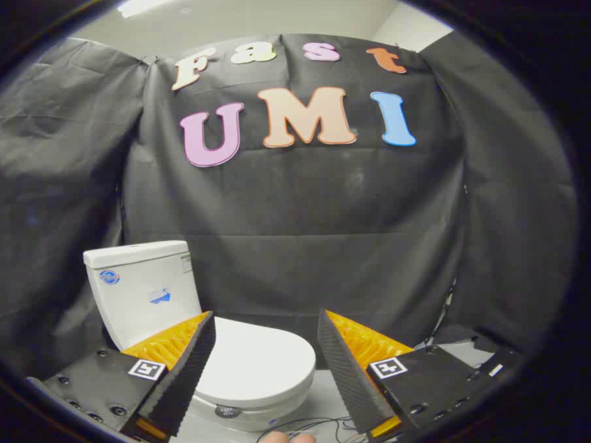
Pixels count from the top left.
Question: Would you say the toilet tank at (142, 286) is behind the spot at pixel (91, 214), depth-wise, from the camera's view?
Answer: No.

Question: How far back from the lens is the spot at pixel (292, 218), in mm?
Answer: 783 mm.

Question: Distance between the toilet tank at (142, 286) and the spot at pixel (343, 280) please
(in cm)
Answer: 69.4 cm.

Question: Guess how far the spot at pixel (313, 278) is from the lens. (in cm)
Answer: 78.9 cm.

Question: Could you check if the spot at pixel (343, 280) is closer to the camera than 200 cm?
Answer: Yes.

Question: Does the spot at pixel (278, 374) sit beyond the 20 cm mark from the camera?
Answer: Yes.

